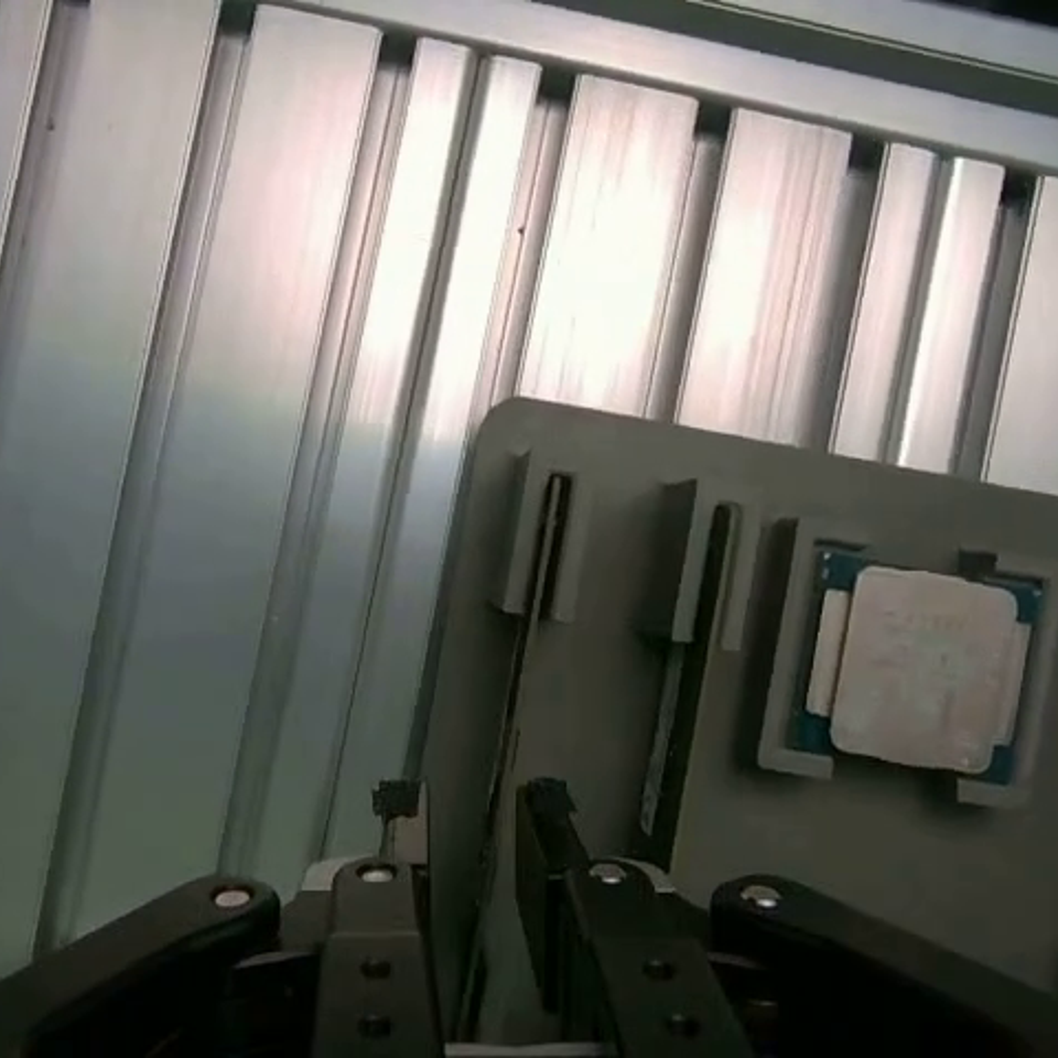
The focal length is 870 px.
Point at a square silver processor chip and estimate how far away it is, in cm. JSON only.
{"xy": [933, 640], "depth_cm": 19.2}
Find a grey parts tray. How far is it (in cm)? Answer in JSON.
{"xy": [633, 605], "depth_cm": 20.4}
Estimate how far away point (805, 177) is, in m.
0.214
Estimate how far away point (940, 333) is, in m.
0.214
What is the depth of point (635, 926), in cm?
9.3
